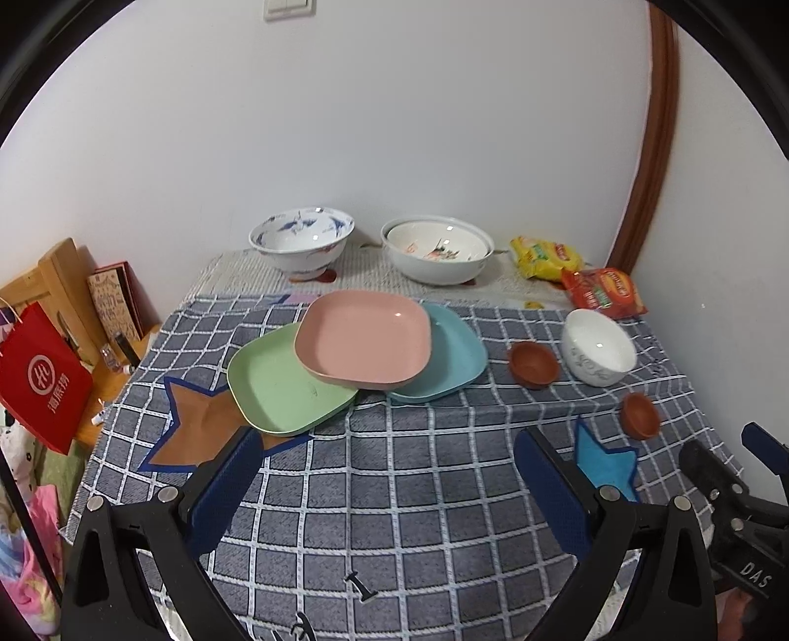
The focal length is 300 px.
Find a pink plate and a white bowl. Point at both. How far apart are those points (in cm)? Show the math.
Pink plate: pixel (354, 339), depth ≈ 35.1 cm
White bowl: pixel (598, 350), depth ≈ 37.4 cm
Difference across the image ≈ 35.1 cm
Depth difference = 37.4 − 35.1 = 2.3 cm
Distance = √(difference across the image² + depth difference²) = √(35.1² + 2.3²) = 35.2 cm
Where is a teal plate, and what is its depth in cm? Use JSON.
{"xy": [458, 357], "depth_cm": 37.5}
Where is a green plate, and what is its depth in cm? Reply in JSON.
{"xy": [280, 399], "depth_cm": 32.1}
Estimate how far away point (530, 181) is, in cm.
52.0
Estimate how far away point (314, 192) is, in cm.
51.8
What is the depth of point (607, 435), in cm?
29.5
